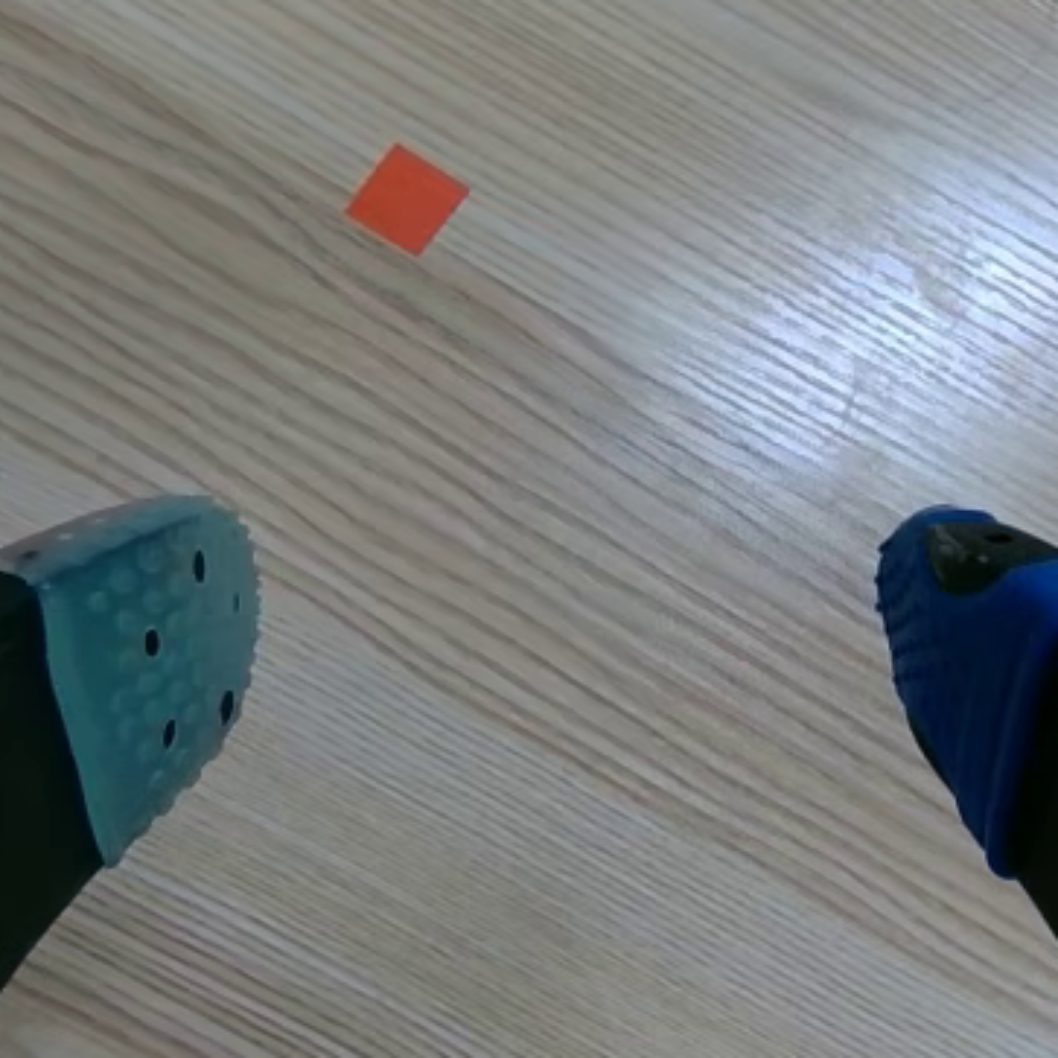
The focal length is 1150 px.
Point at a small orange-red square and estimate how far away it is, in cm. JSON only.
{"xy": [406, 199], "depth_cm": 25.4}
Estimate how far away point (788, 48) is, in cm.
27.8
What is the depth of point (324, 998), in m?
0.223
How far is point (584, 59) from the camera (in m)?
0.268
